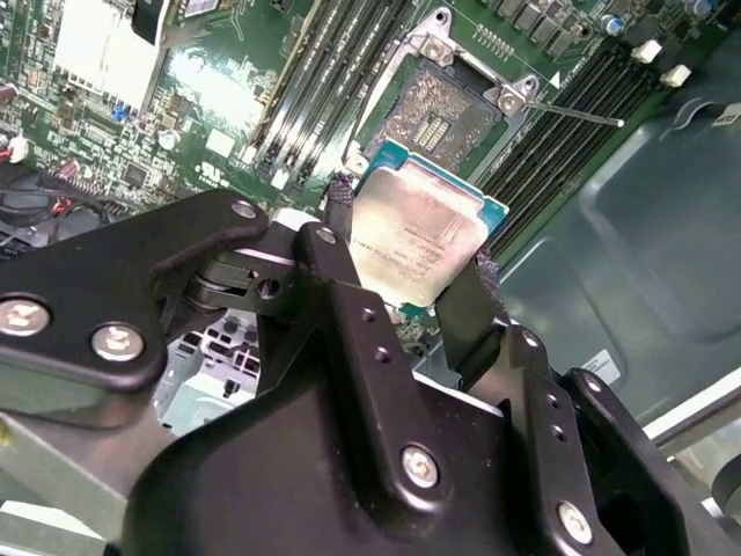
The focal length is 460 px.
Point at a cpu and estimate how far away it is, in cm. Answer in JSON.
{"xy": [424, 231], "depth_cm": 14.2}
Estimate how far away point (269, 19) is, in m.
0.219
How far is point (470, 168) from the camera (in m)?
0.257
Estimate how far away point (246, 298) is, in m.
0.104
